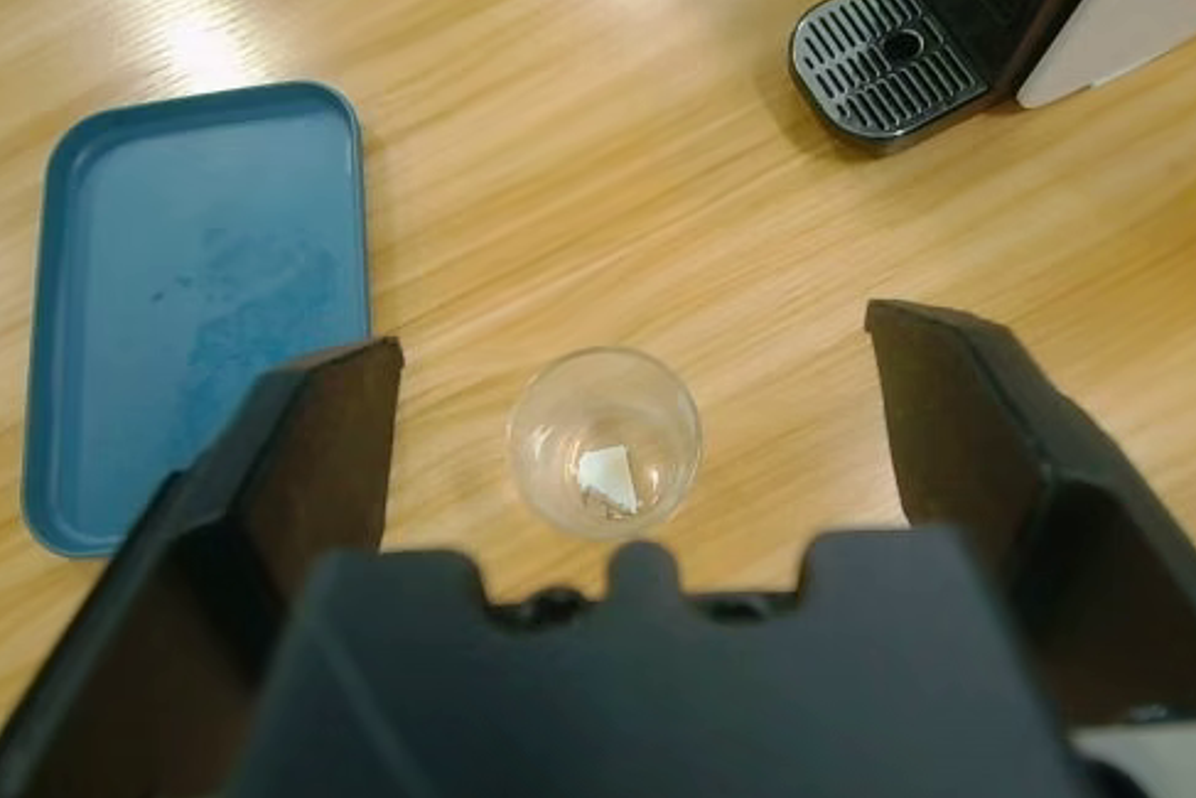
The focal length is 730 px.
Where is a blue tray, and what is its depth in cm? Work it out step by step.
Location: (202, 222)
Edges: (35, 320), (367, 320)
Apparent size = 367 − 35 = 332 px
Real size ≈ 17.2 cm
Distance = focal length × real size / apparent size = 730 × 17.2 / 332 = 37.8 cm
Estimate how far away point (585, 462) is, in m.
0.345
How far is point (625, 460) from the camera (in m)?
0.345
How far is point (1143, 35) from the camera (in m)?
0.344
